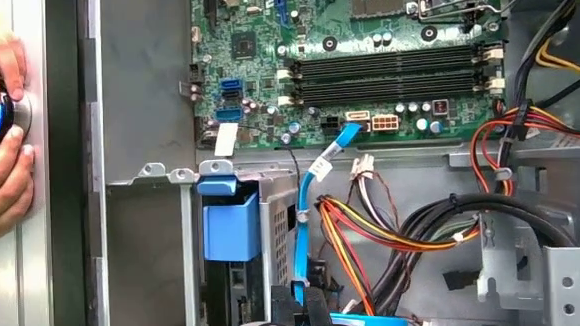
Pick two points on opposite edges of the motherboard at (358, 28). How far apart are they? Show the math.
Actual span ≈ 24.2 cm
Opposite edges: (192, 28), (501, 28)
Span in the image = 501 - 192 = 309 px
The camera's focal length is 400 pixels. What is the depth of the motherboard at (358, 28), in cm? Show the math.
Depth = focal length * actual span / span in the image = 400 * 24.2 / 309 = 31.3 cm
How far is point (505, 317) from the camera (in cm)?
29.5
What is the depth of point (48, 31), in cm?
19.4
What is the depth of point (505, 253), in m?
0.245
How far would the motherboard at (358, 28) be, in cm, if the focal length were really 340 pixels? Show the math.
Depth = focal length * actual span / span in the image = 340 * 24.2 / 309 = 26.6 cm
